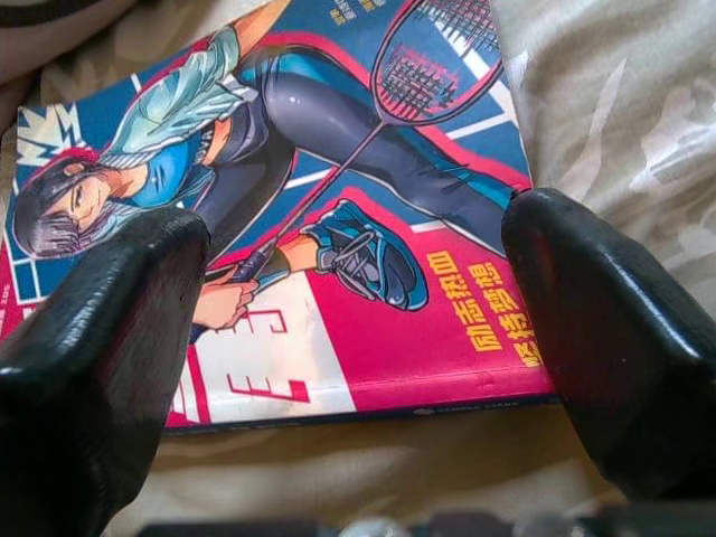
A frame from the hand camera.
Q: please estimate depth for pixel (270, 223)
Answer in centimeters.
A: 14.1cm
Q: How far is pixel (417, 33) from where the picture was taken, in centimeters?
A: 14.2cm
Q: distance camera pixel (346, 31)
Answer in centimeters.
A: 15.5cm
